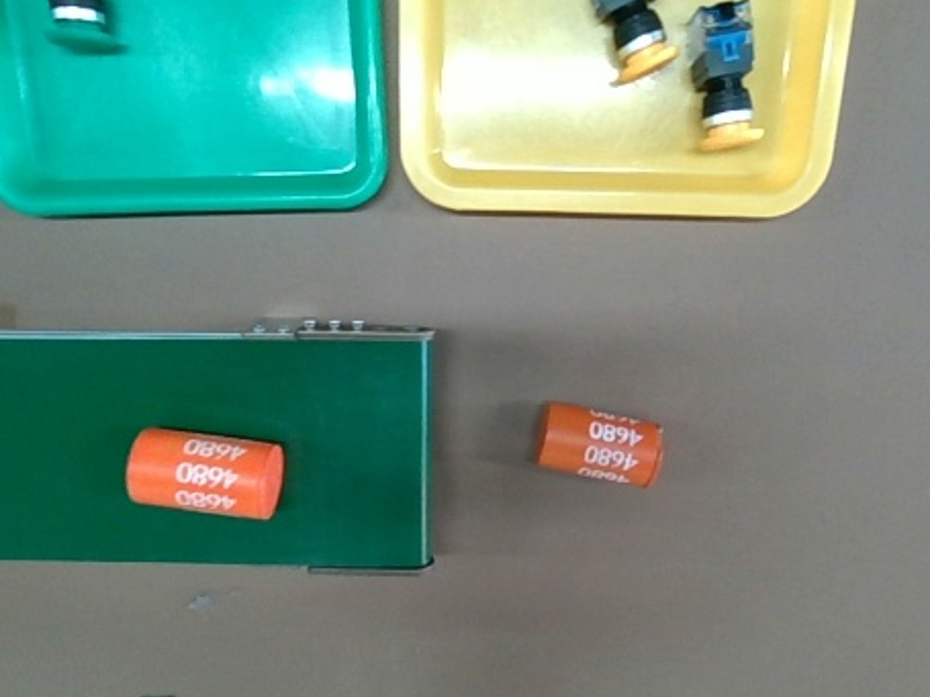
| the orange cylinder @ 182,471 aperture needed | 4.7cm |
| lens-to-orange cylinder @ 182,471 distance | 47.1cm |
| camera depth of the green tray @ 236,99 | 49.9cm |
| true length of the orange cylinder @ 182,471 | 9.1cm |
